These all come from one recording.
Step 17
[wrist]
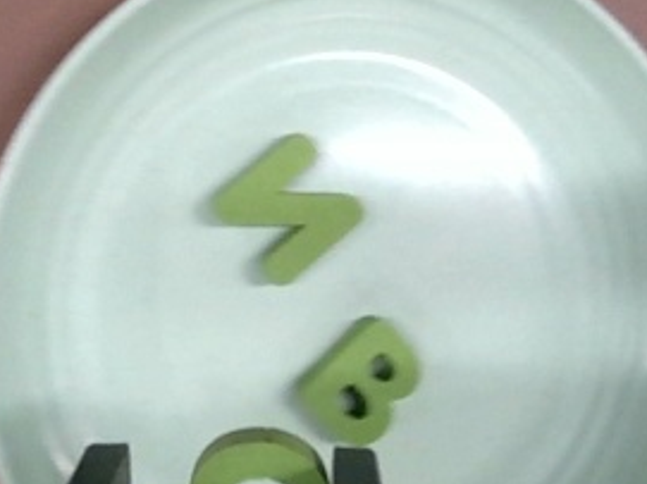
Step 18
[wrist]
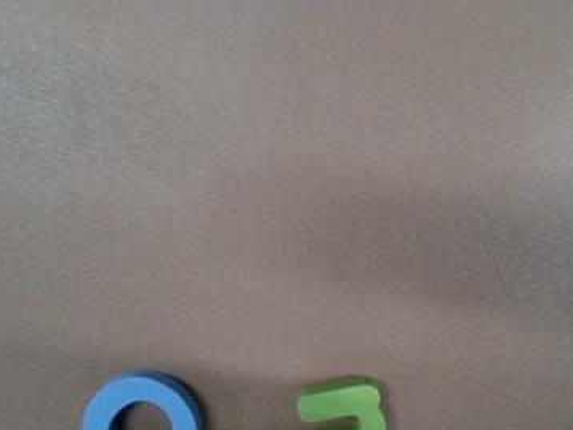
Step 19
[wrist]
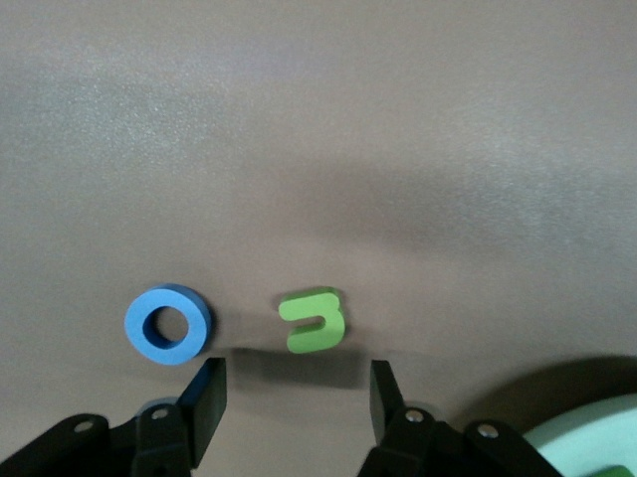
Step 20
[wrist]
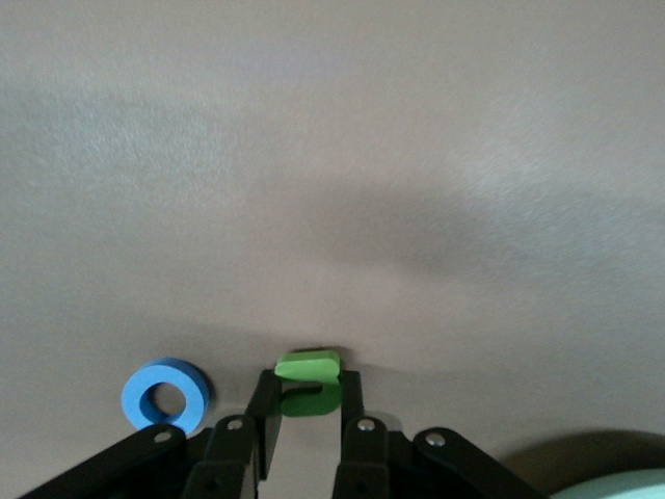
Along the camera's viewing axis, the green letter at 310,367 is 6.0 in out.
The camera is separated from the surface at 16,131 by 5.7 in.
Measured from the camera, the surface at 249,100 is 5.7 in away.
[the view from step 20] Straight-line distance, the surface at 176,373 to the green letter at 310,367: 2.1 in.
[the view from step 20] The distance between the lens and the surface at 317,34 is 5.5 in.
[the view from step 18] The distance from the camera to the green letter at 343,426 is 7.1 in.
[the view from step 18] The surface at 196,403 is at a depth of 7.2 in.
